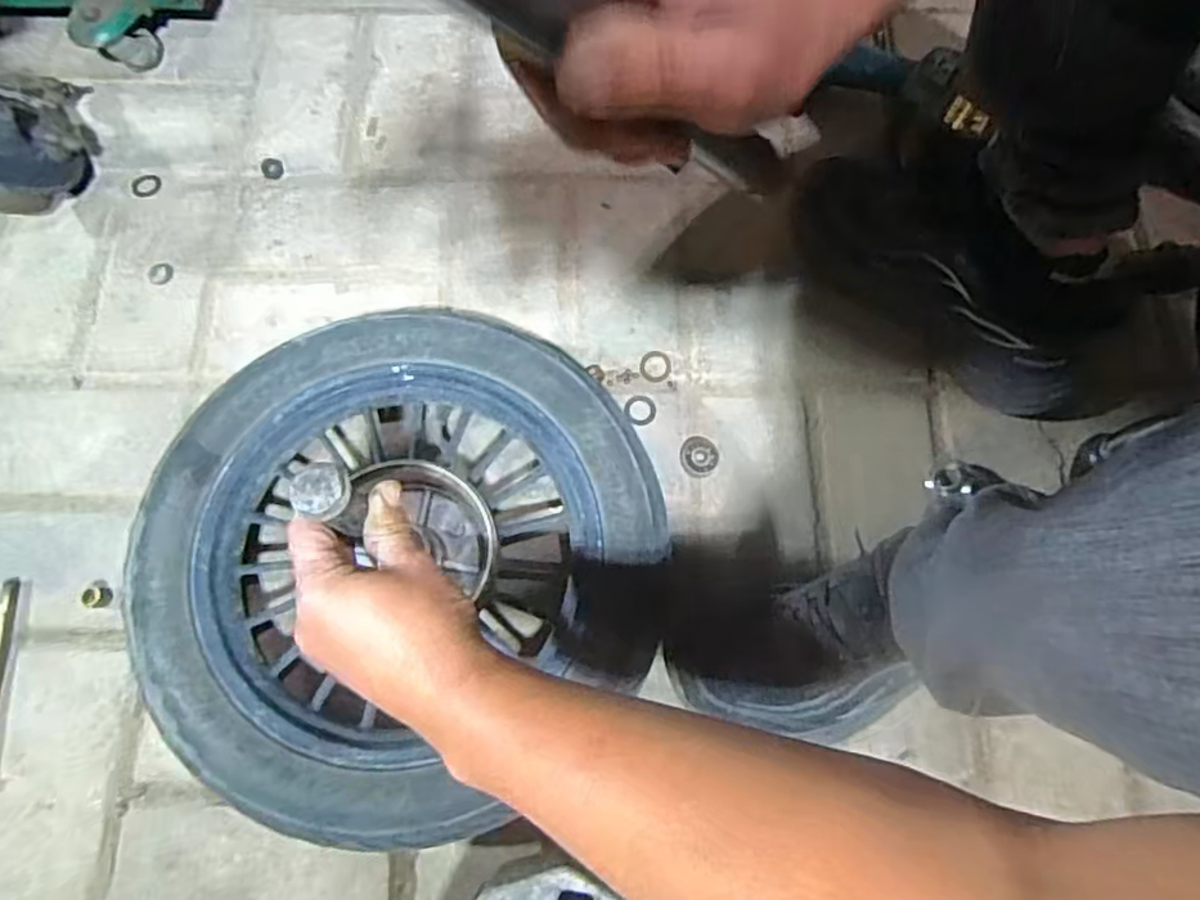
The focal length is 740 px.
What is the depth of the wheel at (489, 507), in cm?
52.2
